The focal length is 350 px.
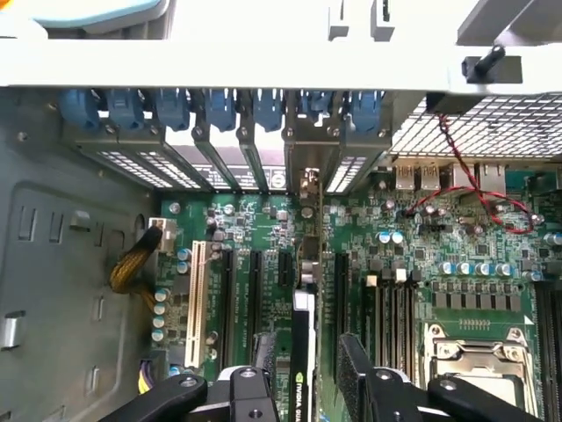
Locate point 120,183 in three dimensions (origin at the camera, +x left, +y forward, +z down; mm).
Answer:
(100, 216, -20)

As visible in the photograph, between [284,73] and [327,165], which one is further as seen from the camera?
[327,165]

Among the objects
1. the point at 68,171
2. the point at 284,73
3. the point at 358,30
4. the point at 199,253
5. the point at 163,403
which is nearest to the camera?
the point at 163,403

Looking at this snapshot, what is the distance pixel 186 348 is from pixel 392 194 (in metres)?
0.185

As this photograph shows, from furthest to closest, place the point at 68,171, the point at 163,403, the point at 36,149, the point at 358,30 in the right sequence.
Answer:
the point at 358,30 → the point at 68,171 → the point at 36,149 → the point at 163,403

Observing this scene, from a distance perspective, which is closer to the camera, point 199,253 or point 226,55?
point 226,55

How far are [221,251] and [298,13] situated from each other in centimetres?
21.7

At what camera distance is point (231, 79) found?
115 millimetres

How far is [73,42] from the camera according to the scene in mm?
117

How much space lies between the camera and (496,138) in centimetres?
19.1

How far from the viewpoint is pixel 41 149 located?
0.147m

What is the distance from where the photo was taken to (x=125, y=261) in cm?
19.1

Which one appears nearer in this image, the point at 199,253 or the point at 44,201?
the point at 44,201

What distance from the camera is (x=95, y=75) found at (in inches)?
4.56

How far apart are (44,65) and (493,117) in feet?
0.626

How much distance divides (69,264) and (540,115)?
0.785 ft

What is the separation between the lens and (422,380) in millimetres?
239

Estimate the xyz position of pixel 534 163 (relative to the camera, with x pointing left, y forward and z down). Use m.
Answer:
(-0.172, 0.231, -0.035)

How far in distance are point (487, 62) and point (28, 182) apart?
0.176 meters

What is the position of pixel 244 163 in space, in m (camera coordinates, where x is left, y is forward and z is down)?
(0.020, 0.195, -0.029)

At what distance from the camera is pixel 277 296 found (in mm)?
253

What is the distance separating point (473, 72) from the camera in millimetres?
113

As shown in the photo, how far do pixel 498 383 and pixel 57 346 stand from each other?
268mm
